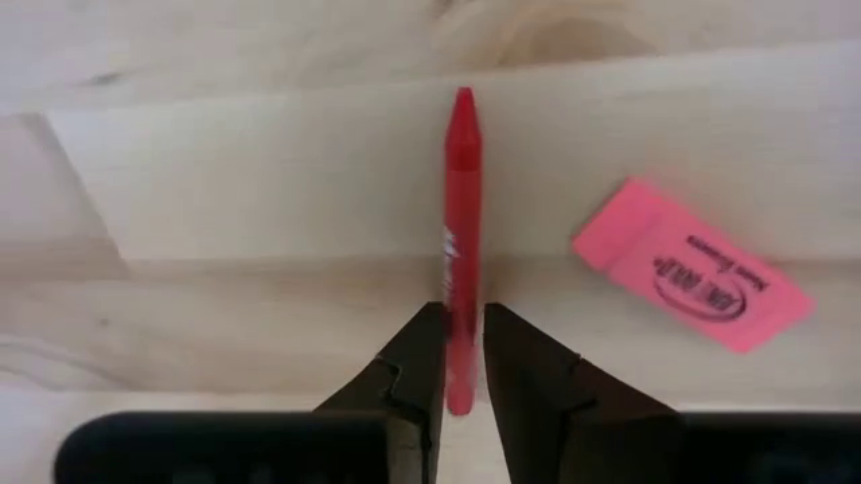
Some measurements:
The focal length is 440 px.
From the camera's view, would pushing the red crayon on its right side make it slide toward the pink eraser?
no
From the camera's view, is the claim 'the red crayon is not left of the pink eraser' mistaken?
yes
